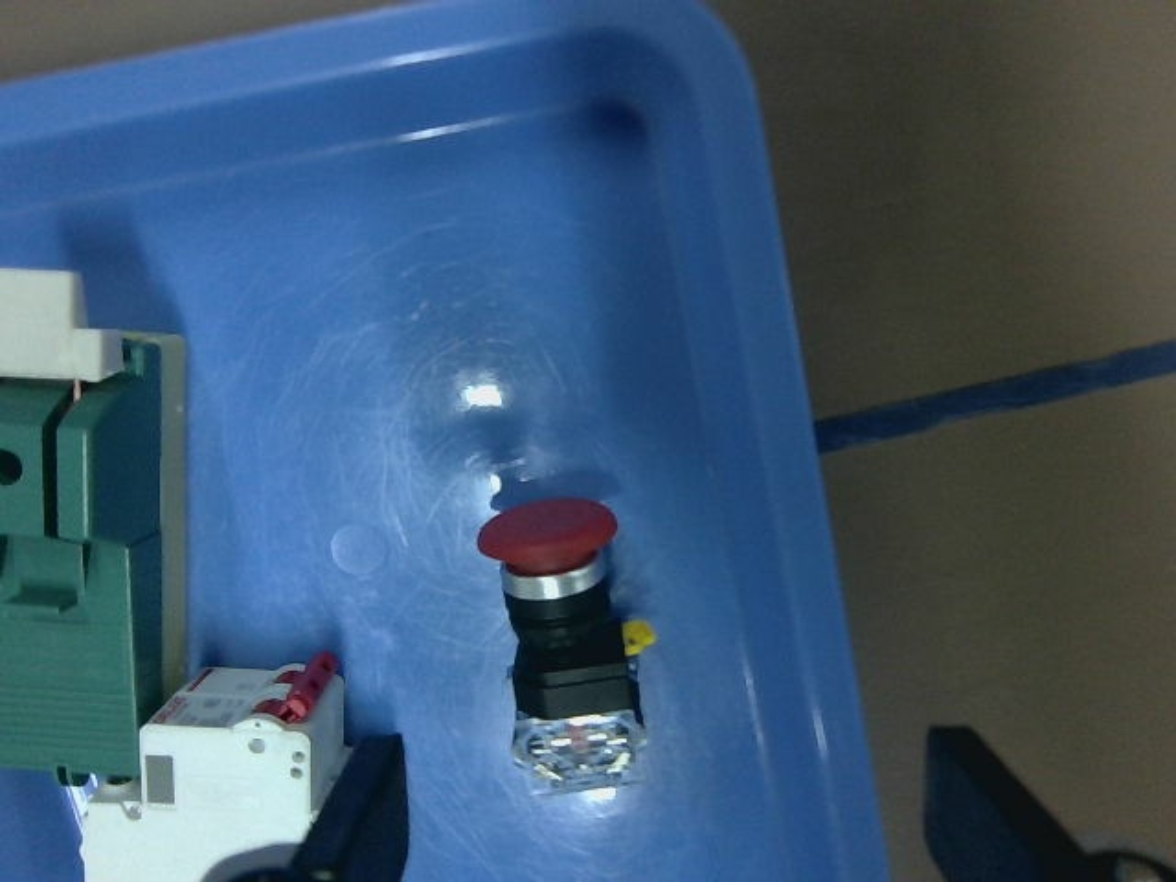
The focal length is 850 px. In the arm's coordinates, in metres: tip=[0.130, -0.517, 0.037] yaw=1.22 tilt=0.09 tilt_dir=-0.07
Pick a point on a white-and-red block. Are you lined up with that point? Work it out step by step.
White-and-red block: at (221, 759)
Where the gripper would land: (638, 636)
Offset right in the image ≈ -0.096 m
Offset up in the image ≈ -0.019 m
Image right, in the arm's axes = (cos(yaw), sin(yaw)) = (cos(1.22), sin(1.22)) = (0.344, 0.939)
Image up, in the arm's axes = (-sin(yaw), cos(yaw)) = (-0.939, 0.344)
Move = offset right · image right + offset up · image up = -0.096 · (0.344, 0.939) + (-0.019) · (-0.939, 0.344) = (-0.015, -0.097) m
Target = tip + move = (0.130, -0.517) + (-0.015, -0.097) = (0.115, -0.614) m
Distance to move = √((-0.015)² + (-0.097)²) = 0.098 m
Lined up (within 0.02 m)? 0.098 ≥ 0.02, so no
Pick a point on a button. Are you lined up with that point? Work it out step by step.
Button: at (561, 634)
Where the gripper would land: (638, 636)
Offset right in the image ≈ -0.019 m
Offset up in the image ≈ 0.007 m
Image right, in the arm's axes = (cos(yaw), sin(yaw)) = (cos(1.22), sin(1.22)) = (0.344, 0.939)
Image up, in the arm's axes = (-sin(yaw), cos(yaw)) = (-0.939, 0.344)
Move = offset right · image right + offset up · image up = -0.019 · (0.344, 0.939) + 0.007 · (-0.939, 0.344) = (-0.013, -0.015) m
Target = tip + move = (0.130, -0.517) + (-0.013, -0.015) = (0.117, -0.532) m
Distance to move = √((-0.013)² + (-0.015)²) = 0.01985 m
Lined up (within 0.02 m)? 0.01985 < 0.02, so yes
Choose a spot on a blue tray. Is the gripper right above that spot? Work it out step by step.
Blue tray: at (458, 274)
Where the gripper would land: (638, 636)
Offset right in the image ≈ -0.041 m
Offset up in the image ≈ 0.089 m
Image right, in the arm's axes = (cos(yaw), sin(yaw)) = (cos(1.22), sin(1.22)) = (0.344, 0.939)
Image up, in the arm's axes = (-sin(yaw), cos(yaw)) = (-0.939, 0.344)
Move = offset right · image right + offset up · image up = -0.041 · (0.344, 0.939) + 0.089 · (-0.939, 0.344) = (-0.098, -0.008) m
Target = tip + move = (0.130, -0.517) + (-0.098, -0.008) = (0.032, -0.525) m
Distance to move = √((-0.098)² + (-0.008)²) = 0.098 m
Lined up (within 0.02 m)? 0.098 ≥ 0.02, so no
